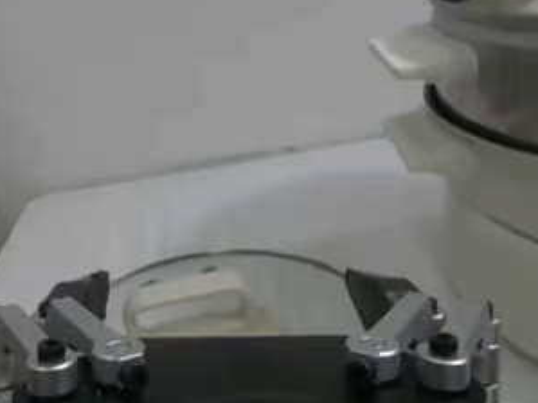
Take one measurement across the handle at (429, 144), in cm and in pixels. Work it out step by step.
Physical size ≈ 3.7 cm
Edges: (409, 170), (444, 126)
Apparent size = √((444 - 409)² + (170 - 126)²) = 56 px
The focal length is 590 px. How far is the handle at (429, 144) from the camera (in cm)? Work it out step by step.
Depth = focal length · physical size / apparent size = 590 · 3.7 / 56 = 39.0 cm
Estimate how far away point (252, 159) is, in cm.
73.7
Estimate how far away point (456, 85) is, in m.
0.344
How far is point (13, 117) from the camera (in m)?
0.734
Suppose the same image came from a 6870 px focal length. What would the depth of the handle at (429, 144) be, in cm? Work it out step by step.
Depth = focal length · physical size / apparent size = 6870 · 3.7 / 56 = 453.9 cm
